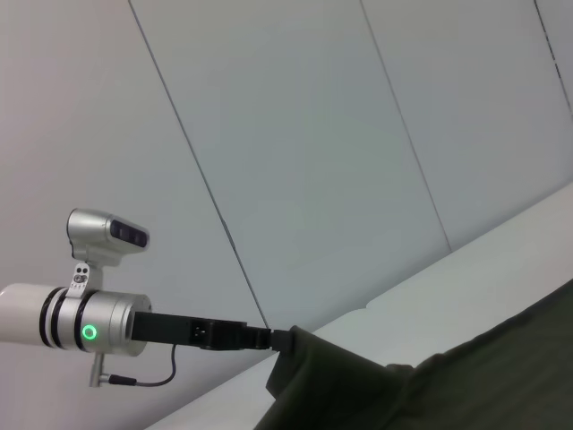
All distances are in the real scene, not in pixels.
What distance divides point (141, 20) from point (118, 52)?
62 millimetres

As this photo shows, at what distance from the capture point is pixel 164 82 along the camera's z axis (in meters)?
0.833

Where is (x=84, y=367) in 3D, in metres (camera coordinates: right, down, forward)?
(-0.299, 0.217, 0.792)

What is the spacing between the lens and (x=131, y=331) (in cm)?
48.3

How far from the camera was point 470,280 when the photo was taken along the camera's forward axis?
82.4 centimetres

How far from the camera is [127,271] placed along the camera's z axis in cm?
81.5

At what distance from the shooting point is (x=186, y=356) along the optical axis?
84.5cm

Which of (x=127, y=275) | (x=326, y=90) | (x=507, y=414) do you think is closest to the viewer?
(x=507, y=414)

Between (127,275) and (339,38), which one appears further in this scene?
(339,38)

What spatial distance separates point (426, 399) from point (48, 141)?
60.5cm

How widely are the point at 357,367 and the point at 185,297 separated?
1.258ft

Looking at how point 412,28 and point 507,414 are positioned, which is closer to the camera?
point 507,414

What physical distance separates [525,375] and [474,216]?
1.839ft

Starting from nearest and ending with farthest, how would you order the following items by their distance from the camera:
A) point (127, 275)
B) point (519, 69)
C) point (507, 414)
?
point (507, 414) < point (127, 275) < point (519, 69)

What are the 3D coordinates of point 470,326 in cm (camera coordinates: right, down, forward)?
(22.2, 13.5, 67.8)

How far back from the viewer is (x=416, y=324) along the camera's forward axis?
74.9 cm

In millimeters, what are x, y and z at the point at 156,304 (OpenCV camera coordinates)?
(-206, 132, 829)

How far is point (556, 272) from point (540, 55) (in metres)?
0.561

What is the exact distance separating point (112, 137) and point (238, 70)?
22.6cm

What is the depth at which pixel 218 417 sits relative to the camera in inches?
28.45

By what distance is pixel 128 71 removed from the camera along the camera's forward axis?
0.813 m

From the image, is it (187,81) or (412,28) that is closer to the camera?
(187,81)

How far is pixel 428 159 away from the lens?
100.5 centimetres
